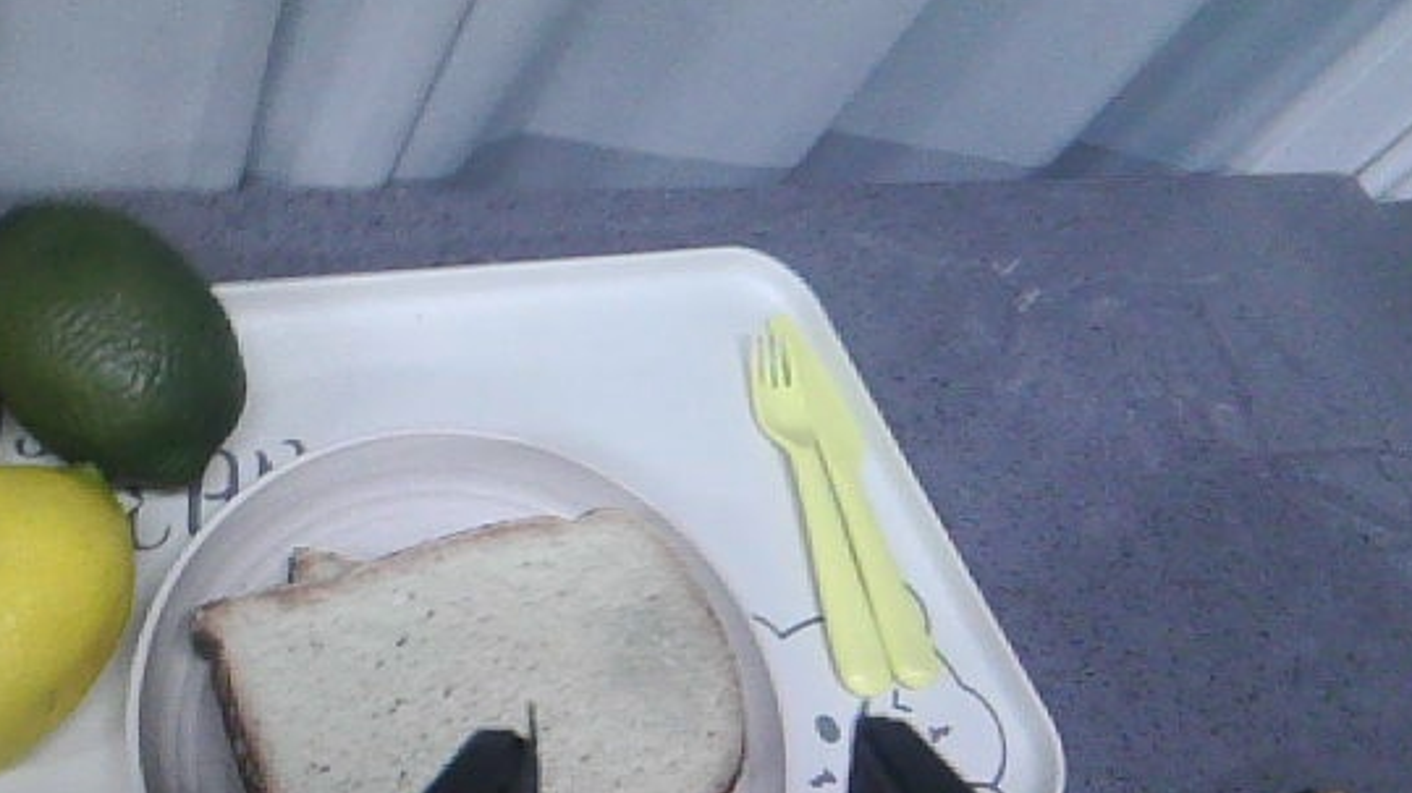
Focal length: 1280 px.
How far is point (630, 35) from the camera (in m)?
0.528
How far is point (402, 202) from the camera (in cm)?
48.9
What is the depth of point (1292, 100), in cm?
75.4
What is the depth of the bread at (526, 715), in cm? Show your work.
Physical size: about 13.6 cm
Edge pixels: (245, 779), (733, 668)
Size in the image = sqrt((733 - 245)^2 + (779 - 668)^2) = 500 px
Depth = focal length * physical size / size in the image = 1280 * 13.6 / 500 = 34.8 cm
